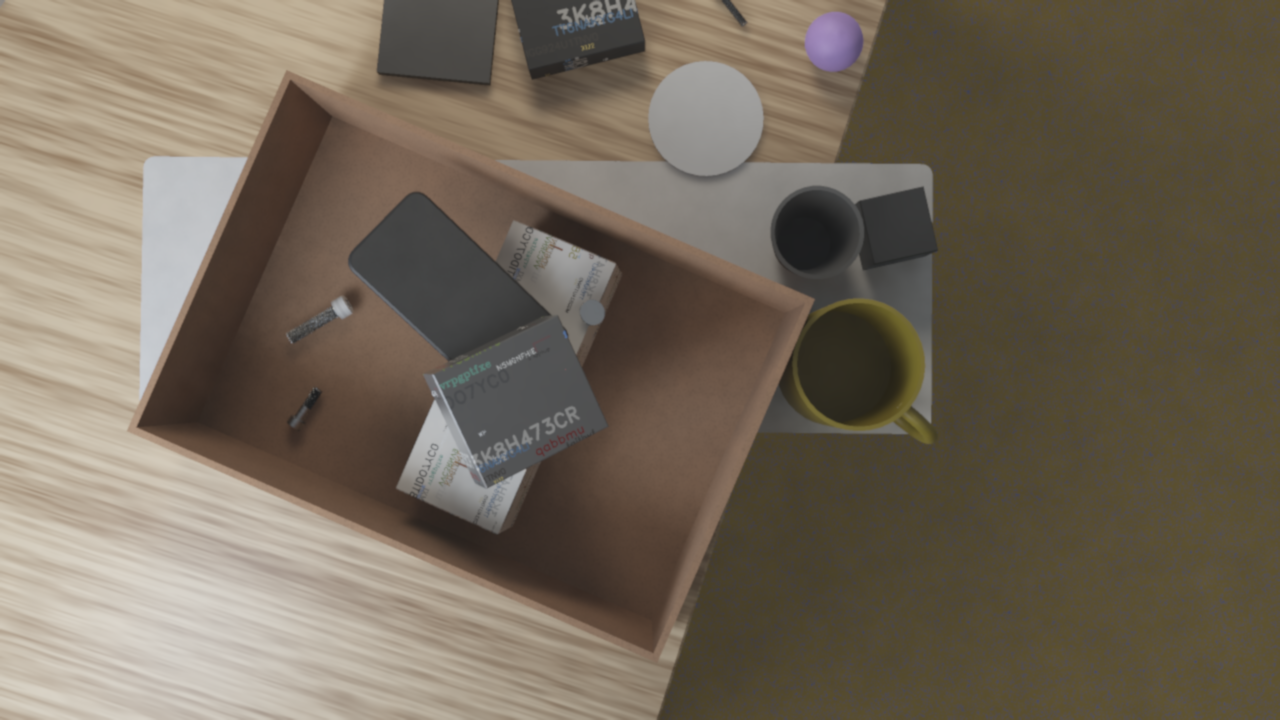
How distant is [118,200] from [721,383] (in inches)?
18.67

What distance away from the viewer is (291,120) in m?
0.88

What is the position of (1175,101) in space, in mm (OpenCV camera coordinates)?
(692, -334, 1654)

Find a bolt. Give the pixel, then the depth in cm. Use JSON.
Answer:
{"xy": [322, 318], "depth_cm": 94.7}

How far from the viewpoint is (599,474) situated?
0.96 metres

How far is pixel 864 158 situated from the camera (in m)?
1.65

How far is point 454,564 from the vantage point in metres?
0.84

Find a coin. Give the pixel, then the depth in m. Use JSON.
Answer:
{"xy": [592, 312], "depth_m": 0.887}

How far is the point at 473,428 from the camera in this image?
2.698 ft

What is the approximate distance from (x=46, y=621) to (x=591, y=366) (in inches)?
17.72

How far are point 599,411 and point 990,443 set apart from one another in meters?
0.93

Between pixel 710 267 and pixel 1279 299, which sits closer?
pixel 710 267

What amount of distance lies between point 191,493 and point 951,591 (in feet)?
3.35

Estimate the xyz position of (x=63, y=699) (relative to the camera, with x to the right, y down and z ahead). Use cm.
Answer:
(-43.1, 25.4, 95.6)

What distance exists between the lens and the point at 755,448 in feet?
5.39

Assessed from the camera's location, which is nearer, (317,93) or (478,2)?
(317,93)

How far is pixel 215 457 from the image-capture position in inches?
33.66

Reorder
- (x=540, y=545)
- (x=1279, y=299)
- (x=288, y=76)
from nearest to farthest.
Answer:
(x=288, y=76)
(x=540, y=545)
(x=1279, y=299)

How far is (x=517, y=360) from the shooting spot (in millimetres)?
831
